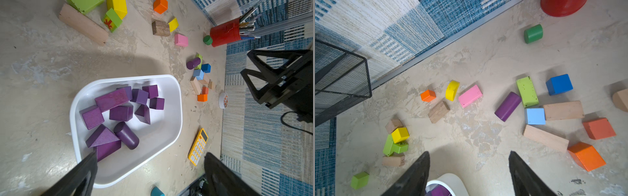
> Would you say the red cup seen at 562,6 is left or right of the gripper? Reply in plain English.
I'm going with right.
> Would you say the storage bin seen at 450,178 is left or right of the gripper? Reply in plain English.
I'm going with left.
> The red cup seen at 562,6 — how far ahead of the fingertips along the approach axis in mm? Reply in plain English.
Approximately 236mm.
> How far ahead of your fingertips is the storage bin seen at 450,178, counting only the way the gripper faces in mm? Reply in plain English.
Approx. 85mm.
